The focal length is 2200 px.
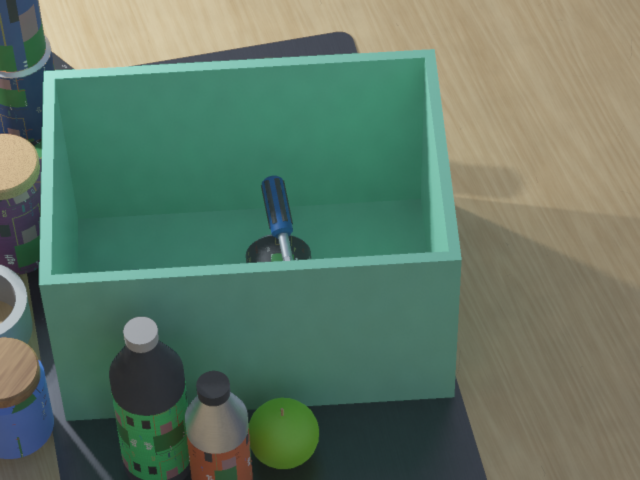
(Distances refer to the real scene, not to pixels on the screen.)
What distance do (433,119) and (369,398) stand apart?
0.282 meters

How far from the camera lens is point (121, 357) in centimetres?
197.8

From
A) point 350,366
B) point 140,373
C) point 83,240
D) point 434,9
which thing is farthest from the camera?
point 434,9

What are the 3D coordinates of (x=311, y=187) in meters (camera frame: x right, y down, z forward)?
(-0.009, -0.054, 2.281)

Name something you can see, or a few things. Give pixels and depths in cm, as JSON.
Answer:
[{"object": "screwdriver", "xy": [278, 212], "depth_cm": 217.8}]

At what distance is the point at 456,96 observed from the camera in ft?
7.881

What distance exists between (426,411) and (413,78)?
1.070 feet

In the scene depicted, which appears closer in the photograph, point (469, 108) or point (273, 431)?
point (273, 431)

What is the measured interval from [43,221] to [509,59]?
0.649m

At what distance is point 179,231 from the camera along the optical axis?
228.6 centimetres

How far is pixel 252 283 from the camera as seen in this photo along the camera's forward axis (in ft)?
6.532

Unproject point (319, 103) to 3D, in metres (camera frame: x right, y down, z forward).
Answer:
(-0.001, -0.135, 2.179)

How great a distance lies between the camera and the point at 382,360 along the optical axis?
2099mm

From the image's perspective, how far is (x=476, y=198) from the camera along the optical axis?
2.313 m

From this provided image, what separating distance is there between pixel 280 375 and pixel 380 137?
0.279 metres

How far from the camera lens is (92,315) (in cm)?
201.4

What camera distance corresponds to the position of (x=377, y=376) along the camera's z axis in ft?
6.953

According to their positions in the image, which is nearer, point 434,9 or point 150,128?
point 150,128
